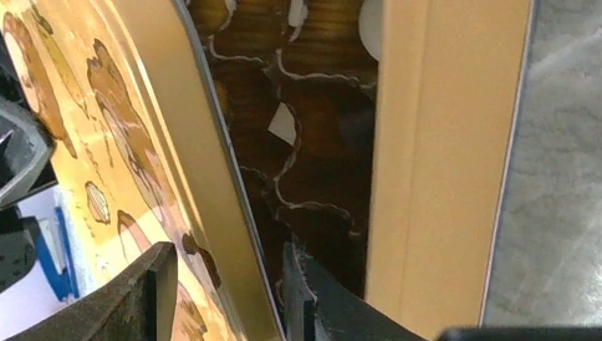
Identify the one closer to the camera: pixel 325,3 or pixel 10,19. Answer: Pixel 325,3
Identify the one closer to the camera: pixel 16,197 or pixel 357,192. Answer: Pixel 357,192
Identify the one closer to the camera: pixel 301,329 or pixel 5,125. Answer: Pixel 301,329
